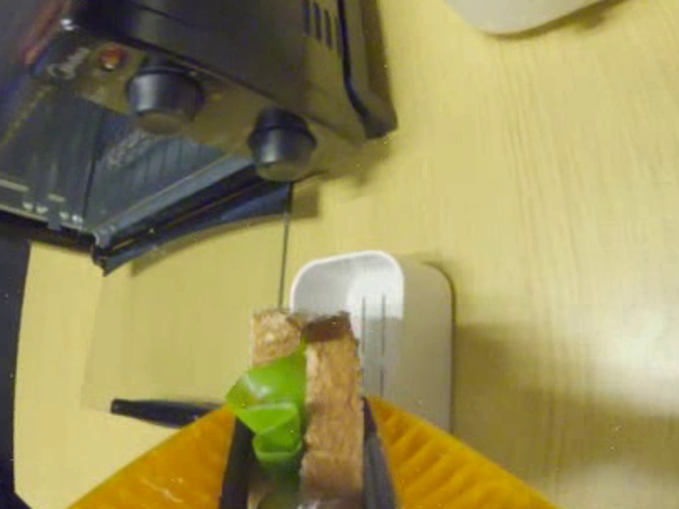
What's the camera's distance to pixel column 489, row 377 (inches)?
9.7 inches
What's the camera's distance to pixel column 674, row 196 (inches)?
8.0 inches
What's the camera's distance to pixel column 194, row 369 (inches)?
16.7 inches
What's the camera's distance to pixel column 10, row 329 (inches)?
44.9 inches
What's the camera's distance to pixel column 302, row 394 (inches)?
5.1 inches
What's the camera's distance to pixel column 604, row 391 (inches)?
8.1 inches
